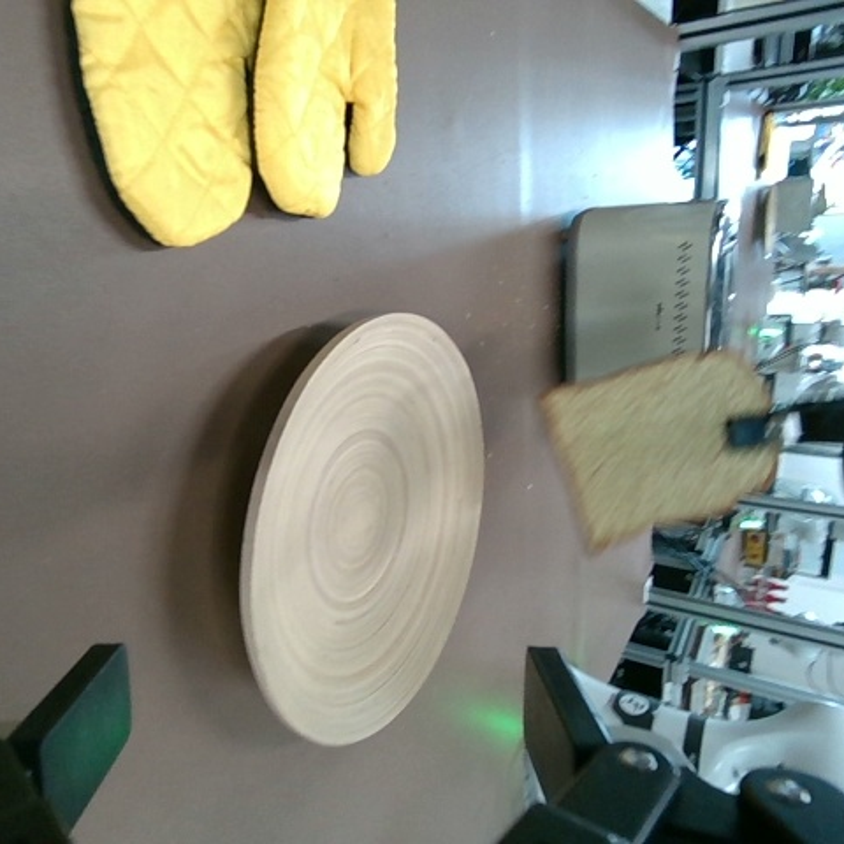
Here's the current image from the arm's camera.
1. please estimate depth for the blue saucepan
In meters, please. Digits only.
no blue saucepan in view
2. Point to a plate, then give the depth in meters.
[364, 530], 0.498 m
